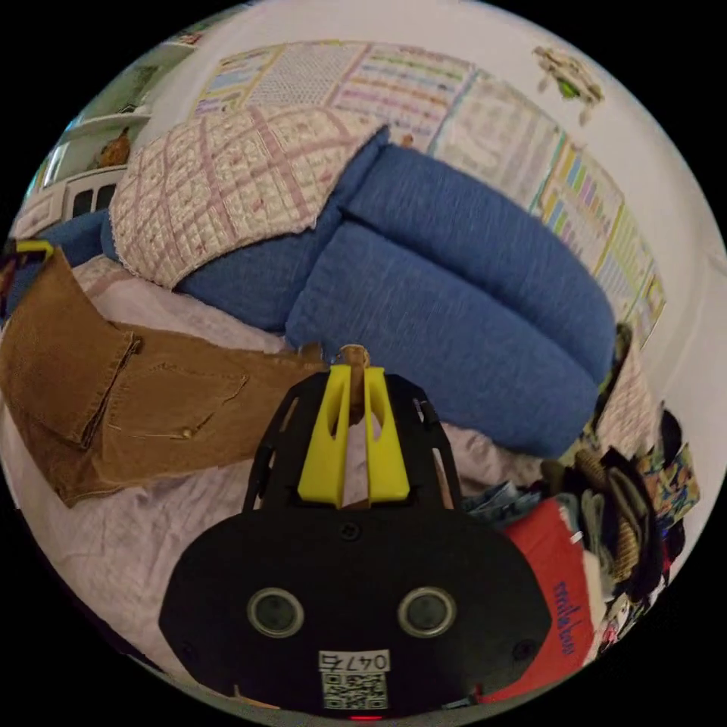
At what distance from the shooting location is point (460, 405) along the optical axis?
788 millimetres

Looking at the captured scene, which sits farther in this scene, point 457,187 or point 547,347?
point 547,347

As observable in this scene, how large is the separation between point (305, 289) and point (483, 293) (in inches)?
27.22

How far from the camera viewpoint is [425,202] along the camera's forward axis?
62.3 centimetres

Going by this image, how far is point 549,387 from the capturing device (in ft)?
2.426

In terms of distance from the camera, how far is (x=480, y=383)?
748 millimetres

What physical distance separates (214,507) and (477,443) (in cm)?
92.5

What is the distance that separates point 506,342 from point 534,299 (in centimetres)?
23.3

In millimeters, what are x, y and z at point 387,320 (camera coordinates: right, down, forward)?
(70, -160, 685)

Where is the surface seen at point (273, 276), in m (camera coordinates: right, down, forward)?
(-0.352, -0.353, 0.723)

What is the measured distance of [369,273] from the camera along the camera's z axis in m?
0.670

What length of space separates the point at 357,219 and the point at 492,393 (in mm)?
861

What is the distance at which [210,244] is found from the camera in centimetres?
60.3

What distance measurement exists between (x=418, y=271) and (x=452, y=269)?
14.9 cm

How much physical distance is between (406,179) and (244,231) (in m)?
0.640

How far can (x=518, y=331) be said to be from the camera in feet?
2.398

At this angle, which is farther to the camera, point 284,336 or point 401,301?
point 284,336

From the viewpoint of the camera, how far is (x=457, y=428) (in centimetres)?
84.8

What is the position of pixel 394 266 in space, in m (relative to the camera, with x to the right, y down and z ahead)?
(0.099, -0.351, 0.676)

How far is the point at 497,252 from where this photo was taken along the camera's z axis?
64.0cm

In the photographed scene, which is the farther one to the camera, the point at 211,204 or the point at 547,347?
the point at 547,347
